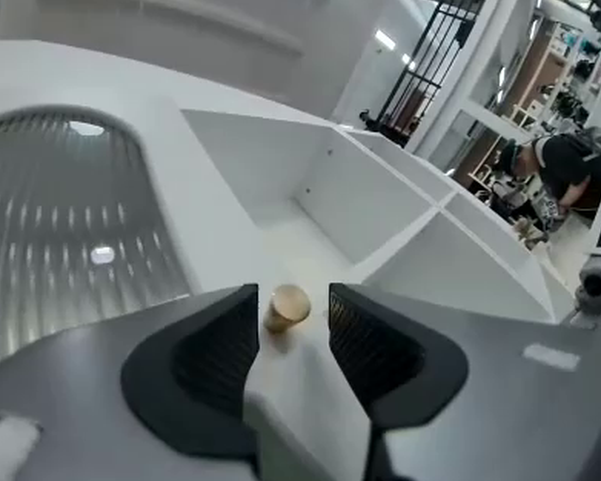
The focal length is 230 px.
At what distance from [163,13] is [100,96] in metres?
4.03

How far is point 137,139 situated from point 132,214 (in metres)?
0.10

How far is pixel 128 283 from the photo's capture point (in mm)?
102

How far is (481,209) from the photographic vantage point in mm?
573

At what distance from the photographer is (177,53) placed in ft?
8.65

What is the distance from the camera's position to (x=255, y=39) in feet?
10.27

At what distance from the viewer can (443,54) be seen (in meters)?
3.09

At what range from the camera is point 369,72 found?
4393 millimetres

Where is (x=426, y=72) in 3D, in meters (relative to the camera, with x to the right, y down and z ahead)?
(2.360, -2.864, 3.160)

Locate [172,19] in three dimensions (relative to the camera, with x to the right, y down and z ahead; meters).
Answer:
(-1.974, -3.234, 2.162)

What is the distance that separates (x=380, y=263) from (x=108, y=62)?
1.46 meters

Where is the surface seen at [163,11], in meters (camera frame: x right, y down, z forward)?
(-2.072, -3.261, 2.000)

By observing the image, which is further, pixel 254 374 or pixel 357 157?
pixel 357 157

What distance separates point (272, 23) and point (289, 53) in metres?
0.78

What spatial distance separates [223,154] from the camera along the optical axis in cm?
37.5

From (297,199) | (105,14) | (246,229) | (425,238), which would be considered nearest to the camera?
(246,229)

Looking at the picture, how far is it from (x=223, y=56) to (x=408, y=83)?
135.68 inches

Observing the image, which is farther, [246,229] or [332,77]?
[332,77]

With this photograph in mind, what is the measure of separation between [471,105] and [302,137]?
3.85 meters

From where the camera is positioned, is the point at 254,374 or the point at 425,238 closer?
the point at 254,374

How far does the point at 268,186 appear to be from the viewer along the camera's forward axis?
1.735 feet

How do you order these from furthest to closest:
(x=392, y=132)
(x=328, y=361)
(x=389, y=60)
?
(x=389, y=60) → (x=392, y=132) → (x=328, y=361)

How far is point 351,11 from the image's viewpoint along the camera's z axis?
3111 millimetres
